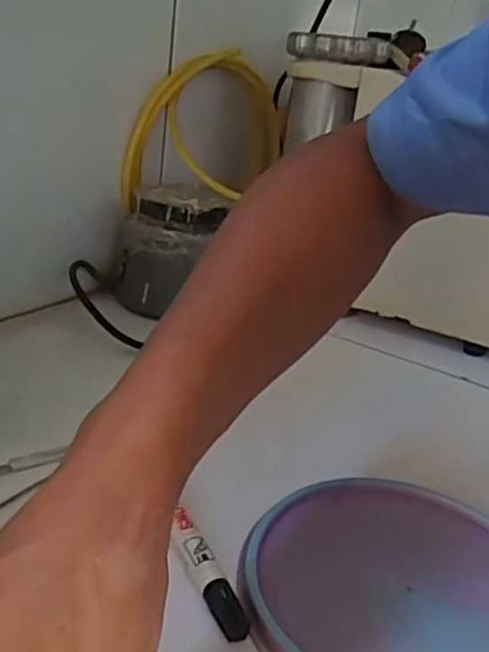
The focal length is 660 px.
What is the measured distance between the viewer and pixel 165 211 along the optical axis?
60.7 cm

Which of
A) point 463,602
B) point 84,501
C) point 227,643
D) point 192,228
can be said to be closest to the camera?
point 84,501

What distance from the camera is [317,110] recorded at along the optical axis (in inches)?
25.67

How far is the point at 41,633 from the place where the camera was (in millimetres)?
166

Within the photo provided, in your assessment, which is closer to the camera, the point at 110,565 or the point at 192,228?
the point at 110,565

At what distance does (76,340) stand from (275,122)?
415mm

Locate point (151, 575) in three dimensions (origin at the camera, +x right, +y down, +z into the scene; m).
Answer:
(-0.026, 0.069, 0.184)

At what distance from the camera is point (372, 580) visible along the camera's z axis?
1.155 ft

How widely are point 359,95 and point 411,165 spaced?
344mm

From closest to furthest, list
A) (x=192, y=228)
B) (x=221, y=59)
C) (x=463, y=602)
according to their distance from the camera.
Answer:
(x=463, y=602)
(x=192, y=228)
(x=221, y=59)

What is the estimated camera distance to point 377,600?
341 millimetres

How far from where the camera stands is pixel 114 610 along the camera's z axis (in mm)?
174

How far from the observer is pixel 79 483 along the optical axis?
0.197 m

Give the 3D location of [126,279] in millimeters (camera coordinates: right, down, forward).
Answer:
(-116, -46, 644)

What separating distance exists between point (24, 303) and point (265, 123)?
428 millimetres

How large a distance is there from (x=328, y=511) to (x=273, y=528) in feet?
0.117

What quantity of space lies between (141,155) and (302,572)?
454 mm

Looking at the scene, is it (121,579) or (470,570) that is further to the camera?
(470,570)

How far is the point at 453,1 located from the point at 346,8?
392mm

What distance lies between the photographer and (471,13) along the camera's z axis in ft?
4.464

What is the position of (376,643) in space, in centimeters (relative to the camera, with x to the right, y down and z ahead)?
(6.2, 14.9, 32.0)

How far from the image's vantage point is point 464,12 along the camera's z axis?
1.337m

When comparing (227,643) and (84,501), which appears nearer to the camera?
(84,501)
